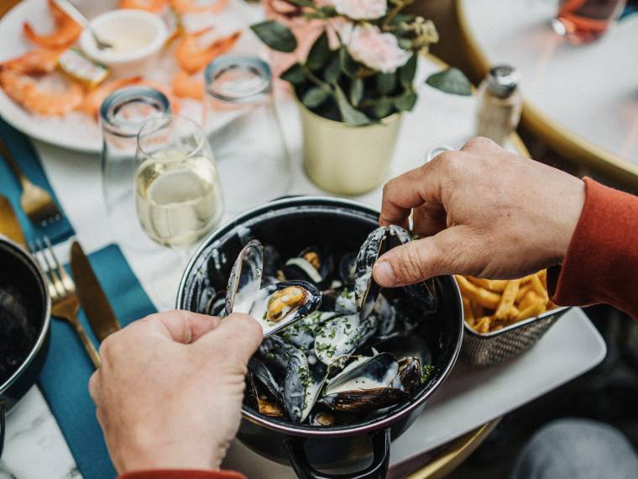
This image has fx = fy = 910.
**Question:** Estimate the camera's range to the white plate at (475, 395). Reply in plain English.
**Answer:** The camera sees the white plate at (475, 395) at a depth of 23.8 in.

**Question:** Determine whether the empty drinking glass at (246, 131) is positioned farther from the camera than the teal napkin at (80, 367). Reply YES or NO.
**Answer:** YES

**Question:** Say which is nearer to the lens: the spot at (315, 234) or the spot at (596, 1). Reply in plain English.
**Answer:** Weighing the spot at (315, 234) against the spot at (596, 1) for camera distance, the nearer is the spot at (315, 234).

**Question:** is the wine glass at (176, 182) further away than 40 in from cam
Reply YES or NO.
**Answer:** NO

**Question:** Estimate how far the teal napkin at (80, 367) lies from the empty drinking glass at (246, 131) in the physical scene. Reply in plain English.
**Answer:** Between the empty drinking glass at (246, 131) and the teal napkin at (80, 367), the distance is 9.7 in.

